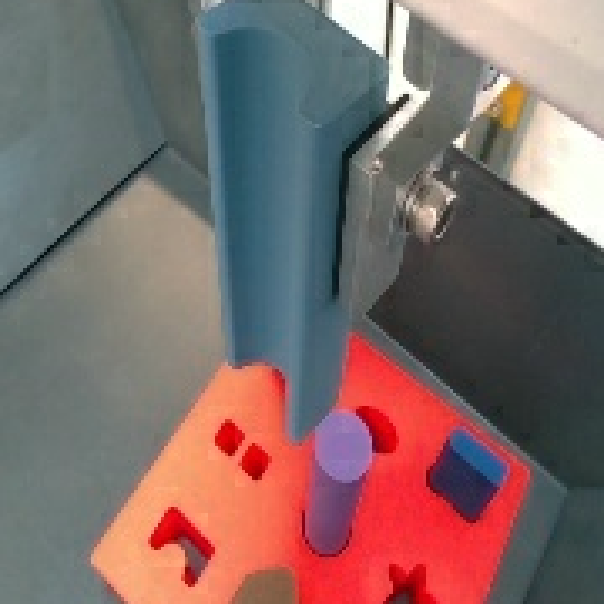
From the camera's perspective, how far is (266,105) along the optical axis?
0.122 m

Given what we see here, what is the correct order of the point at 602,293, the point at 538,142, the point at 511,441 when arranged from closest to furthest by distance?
the point at 602,293 → the point at 538,142 → the point at 511,441

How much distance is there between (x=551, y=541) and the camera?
42.1 cm

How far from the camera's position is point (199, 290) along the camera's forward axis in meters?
0.517

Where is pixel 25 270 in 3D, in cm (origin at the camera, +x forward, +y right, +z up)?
(51.2, -27.8, 2.4)

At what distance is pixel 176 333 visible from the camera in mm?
492

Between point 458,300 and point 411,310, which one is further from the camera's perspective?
point 411,310

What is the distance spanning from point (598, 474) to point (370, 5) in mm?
368

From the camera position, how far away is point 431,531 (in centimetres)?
37.1

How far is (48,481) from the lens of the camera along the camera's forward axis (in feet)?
1.381

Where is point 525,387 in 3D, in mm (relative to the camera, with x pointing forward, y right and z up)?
(436, 183, -53)

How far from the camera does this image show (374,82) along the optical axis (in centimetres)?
11.0

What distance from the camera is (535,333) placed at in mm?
415

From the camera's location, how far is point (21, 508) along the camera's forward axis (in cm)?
40.9

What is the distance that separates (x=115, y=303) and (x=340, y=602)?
0.990 ft

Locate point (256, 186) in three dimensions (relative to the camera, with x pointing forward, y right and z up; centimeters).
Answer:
(13.5, -1.2, 2.2)

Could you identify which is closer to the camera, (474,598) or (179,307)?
(474,598)

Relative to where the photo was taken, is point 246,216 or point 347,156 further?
point 246,216

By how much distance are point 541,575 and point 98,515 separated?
0.351 meters

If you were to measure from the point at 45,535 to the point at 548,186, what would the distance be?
1.465ft

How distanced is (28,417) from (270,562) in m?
0.243

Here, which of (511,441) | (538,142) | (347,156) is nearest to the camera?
(347,156)

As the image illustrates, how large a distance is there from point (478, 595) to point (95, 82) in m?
0.516
